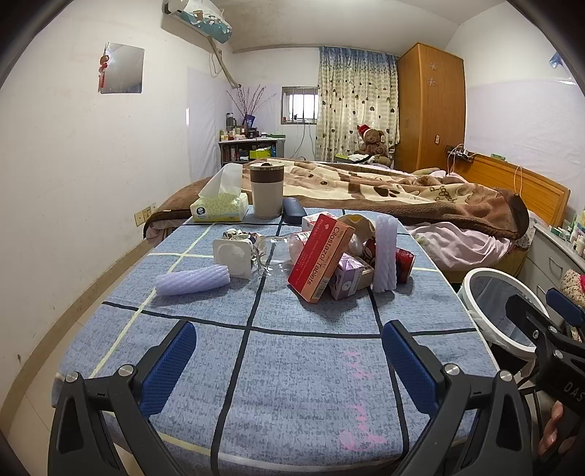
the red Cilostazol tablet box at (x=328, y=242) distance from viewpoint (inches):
11.3
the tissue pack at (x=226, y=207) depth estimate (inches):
20.7
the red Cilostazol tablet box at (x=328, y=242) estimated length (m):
0.110
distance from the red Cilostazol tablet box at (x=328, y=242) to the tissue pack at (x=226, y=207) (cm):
33.0
